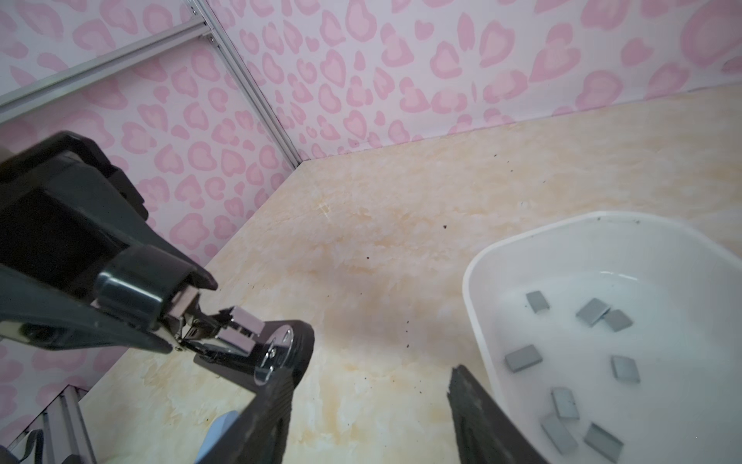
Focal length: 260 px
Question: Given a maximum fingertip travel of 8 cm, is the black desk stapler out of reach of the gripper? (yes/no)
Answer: No.

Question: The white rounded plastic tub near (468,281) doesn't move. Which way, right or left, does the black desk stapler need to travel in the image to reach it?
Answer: right

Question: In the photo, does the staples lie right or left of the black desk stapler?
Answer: right

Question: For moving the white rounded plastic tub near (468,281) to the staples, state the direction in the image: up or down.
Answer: down

